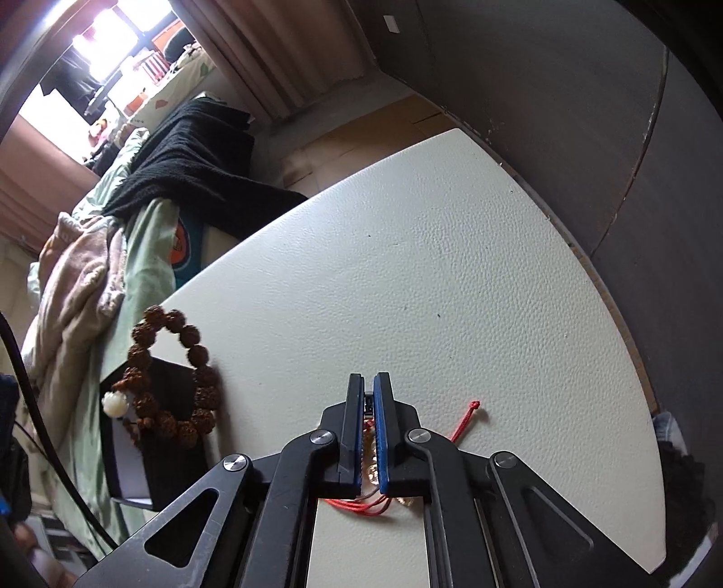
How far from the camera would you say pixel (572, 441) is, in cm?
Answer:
about 10cm
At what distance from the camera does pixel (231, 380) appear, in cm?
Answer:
about 18cm
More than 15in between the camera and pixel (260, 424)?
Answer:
no
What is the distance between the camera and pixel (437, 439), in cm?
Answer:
about 8cm
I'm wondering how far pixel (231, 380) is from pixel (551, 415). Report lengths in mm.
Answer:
about 204mm
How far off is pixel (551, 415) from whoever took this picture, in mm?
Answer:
about 106mm
